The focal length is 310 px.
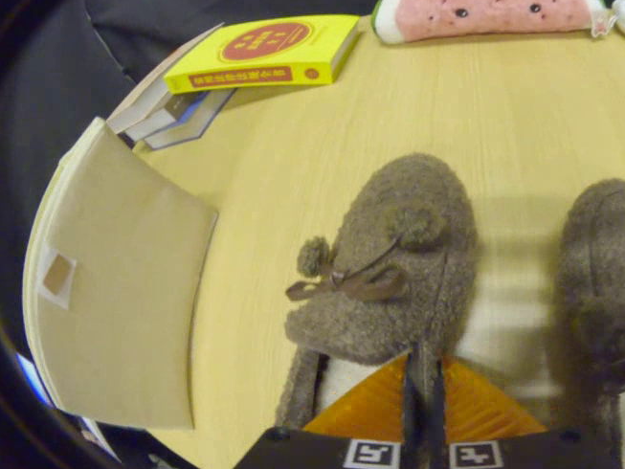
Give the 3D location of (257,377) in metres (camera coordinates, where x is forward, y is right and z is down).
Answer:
(0.203, -0.051, 0.116)

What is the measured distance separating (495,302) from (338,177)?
164 mm

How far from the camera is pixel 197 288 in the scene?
10.80 inches

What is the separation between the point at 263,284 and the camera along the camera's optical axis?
0.773 feet

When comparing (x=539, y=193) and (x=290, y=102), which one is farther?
(x=290, y=102)

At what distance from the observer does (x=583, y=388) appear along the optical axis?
0.10 meters

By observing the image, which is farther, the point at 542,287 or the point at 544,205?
the point at 544,205

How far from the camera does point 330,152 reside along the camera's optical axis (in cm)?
27.2

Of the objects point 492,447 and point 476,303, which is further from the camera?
point 476,303

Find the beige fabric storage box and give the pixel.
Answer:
(117, 304)

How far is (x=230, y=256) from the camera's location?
0.27 m

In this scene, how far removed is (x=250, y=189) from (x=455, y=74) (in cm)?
25.3

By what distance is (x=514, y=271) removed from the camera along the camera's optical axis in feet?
0.49

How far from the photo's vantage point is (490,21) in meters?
0.23

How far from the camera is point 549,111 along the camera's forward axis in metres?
0.19

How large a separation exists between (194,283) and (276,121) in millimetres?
224

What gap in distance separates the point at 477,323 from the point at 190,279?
244 mm

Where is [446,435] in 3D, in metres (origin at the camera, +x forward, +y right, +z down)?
(0.070, 0.032, 0.073)

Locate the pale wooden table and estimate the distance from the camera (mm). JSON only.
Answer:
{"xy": [543, 122], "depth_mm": 186}
